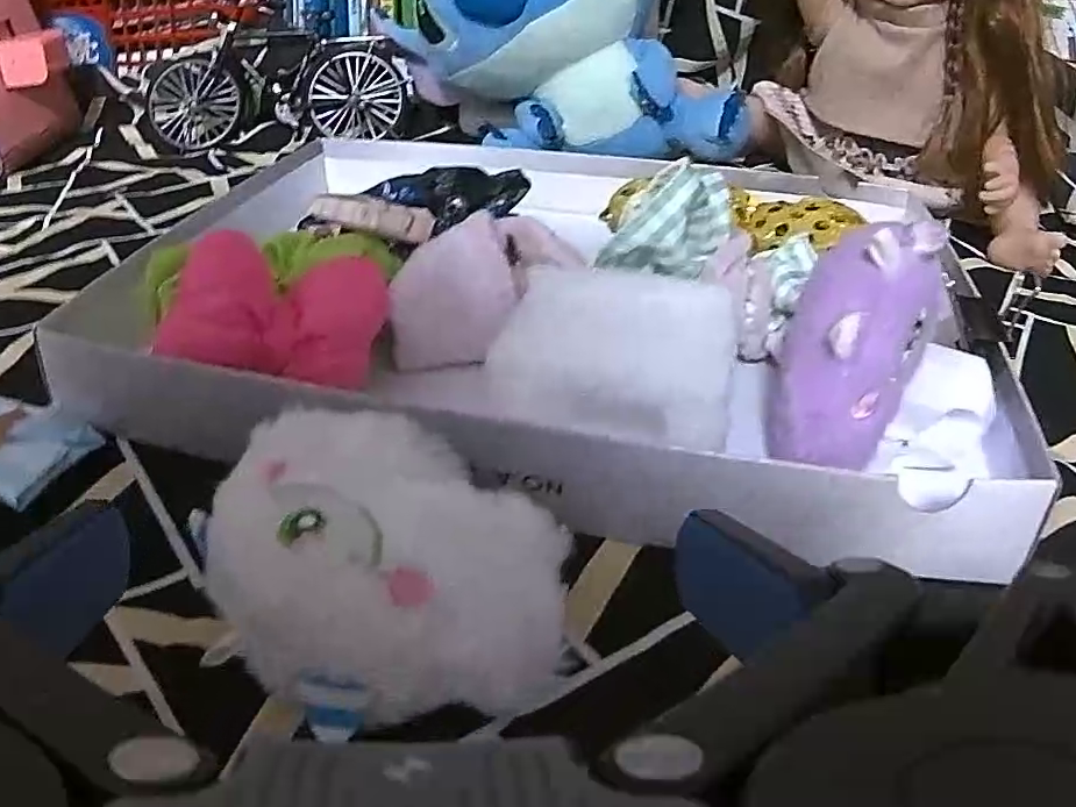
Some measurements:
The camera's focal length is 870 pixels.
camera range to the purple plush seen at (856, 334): 193mm
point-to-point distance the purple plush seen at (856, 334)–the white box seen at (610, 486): 72mm
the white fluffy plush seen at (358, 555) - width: 73mm
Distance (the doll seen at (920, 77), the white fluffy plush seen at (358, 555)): 393mm
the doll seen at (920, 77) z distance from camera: 386mm
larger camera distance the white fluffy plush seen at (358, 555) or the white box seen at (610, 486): the white box
